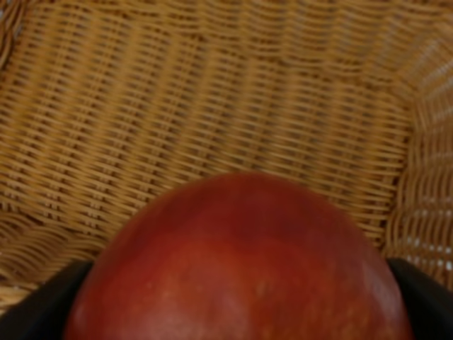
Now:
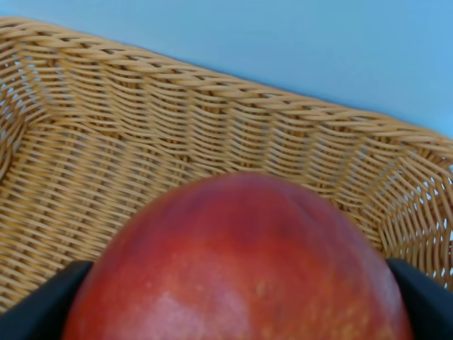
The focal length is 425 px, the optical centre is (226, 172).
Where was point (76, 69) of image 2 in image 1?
out of view
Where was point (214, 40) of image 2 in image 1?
out of view
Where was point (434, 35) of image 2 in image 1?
out of view
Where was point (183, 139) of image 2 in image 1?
[194, 14]
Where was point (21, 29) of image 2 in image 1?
out of view
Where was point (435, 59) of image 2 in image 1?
out of view
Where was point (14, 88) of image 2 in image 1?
out of view
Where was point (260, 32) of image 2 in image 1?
out of view
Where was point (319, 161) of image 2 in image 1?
[346, 33]
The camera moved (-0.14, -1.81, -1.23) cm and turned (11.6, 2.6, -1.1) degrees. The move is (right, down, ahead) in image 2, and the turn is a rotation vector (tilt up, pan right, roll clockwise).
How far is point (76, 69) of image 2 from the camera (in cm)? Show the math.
Same point in image 1: out of view, so can't triangulate
Estimated depth ≈ 24.2 cm
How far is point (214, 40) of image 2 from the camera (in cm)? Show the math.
Same point in image 1: out of view, so can't triangulate
Estimated depth ≈ 22.2 cm
